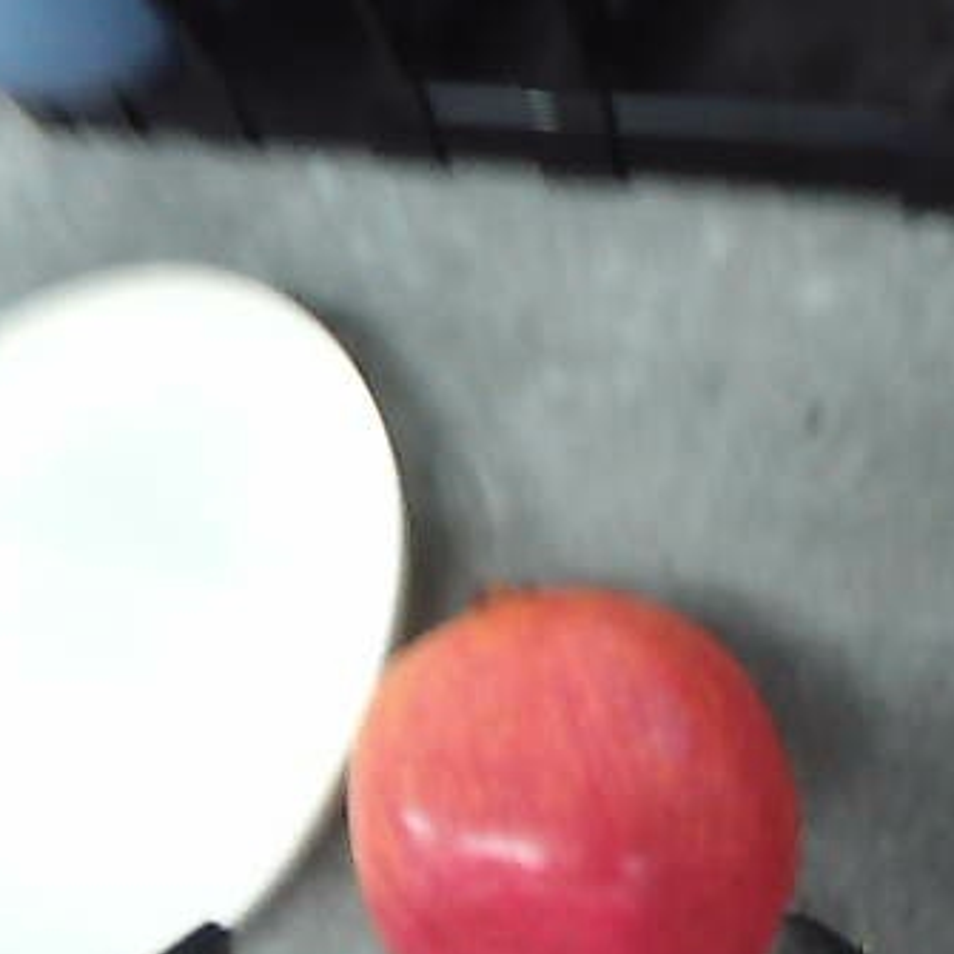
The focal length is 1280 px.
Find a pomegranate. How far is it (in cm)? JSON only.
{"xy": [573, 801], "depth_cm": 19.2}
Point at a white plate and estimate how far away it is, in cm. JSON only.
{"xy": [86, 602], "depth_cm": 34.9}
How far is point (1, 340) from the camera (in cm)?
36.4
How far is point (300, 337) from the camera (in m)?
0.318
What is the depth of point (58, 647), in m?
0.347
